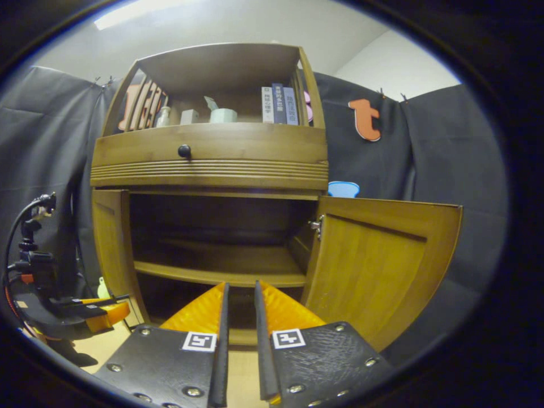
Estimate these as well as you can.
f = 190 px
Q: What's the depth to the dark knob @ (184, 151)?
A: 29 cm
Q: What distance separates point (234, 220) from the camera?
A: 70 cm
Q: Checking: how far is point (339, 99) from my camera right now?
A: 79 cm
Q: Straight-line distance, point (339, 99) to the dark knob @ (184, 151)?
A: 90 cm
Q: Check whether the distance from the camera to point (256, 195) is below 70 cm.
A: yes
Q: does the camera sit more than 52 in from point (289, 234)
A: no
